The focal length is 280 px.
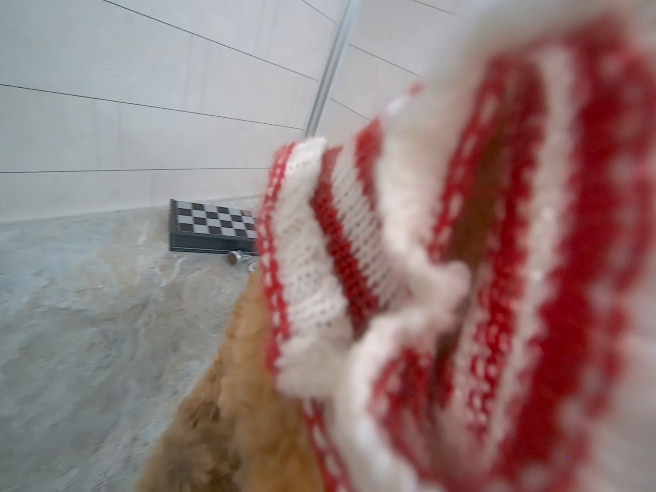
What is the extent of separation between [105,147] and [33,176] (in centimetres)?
11.8

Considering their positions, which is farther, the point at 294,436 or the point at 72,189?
the point at 72,189

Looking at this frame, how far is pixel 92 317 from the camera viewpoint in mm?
372

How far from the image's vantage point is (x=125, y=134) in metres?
0.527

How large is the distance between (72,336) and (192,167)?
1.435 ft

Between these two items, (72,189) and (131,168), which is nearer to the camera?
(72,189)

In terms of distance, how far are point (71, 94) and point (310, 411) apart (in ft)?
2.034

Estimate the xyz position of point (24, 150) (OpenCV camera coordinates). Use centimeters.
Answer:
(-48.7, -14.4, 42.7)

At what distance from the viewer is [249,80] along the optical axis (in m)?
0.665

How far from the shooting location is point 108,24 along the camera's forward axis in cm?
43.5

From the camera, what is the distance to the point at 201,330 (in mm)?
425

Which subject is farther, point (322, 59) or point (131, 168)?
point (322, 59)

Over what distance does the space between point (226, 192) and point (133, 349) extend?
0.509m

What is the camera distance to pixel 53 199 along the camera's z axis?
484mm

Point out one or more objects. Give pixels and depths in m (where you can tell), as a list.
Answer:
- sweater [320, 263]
- chessboard [213, 222]: 0.596 m

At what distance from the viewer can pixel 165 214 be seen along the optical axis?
24.04 inches

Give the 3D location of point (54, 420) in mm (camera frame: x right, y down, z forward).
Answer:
(-295, 175, 272)

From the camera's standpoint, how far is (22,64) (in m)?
0.384
